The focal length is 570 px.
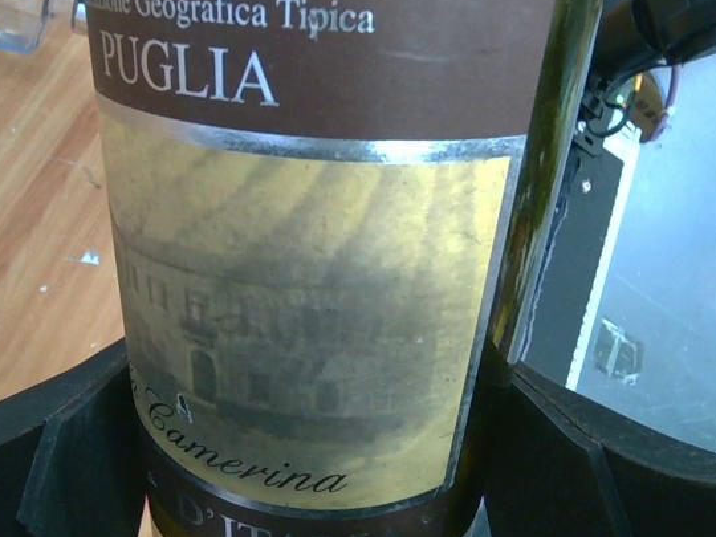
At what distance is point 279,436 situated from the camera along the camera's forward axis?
81mm

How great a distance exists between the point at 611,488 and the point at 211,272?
59 millimetres

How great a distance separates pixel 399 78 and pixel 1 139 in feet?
1.018

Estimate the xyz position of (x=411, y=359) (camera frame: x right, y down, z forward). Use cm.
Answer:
(0.7, 1.3, 7.9)

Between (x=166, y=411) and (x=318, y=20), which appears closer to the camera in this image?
(x=318, y=20)

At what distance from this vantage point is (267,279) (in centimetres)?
7.1

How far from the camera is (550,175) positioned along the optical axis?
0.277 ft

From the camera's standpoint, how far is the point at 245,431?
82mm

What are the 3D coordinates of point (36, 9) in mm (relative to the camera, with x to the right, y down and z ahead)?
(-141, -114, 241)

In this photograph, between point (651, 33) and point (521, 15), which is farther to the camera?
point (651, 33)

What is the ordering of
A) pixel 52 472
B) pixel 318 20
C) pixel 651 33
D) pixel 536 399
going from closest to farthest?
pixel 318 20
pixel 52 472
pixel 536 399
pixel 651 33

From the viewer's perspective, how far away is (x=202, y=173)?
2.67 inches

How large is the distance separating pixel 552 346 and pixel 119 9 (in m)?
0.445

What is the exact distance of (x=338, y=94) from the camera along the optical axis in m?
0.062

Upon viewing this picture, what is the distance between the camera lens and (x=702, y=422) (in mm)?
541

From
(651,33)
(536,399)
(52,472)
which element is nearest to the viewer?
(52,472)

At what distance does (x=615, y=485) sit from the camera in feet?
0.244

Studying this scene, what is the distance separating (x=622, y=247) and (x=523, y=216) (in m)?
0.494

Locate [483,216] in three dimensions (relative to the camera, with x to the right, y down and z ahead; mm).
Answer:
(16, -7, 75)

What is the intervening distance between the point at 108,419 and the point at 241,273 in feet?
0.167

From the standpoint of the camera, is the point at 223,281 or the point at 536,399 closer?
the point at 223,281

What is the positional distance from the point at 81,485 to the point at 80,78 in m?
0.298

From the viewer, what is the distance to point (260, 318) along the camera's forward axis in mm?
74
